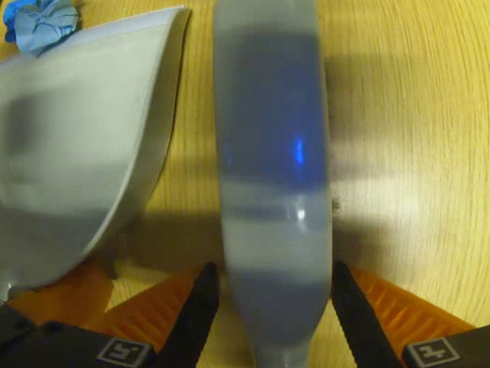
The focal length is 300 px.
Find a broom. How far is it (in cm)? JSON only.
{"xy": [270, 189], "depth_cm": 10.3}
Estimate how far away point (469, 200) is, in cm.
12.9
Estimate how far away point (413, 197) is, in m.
0.133
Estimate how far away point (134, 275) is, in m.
0.153
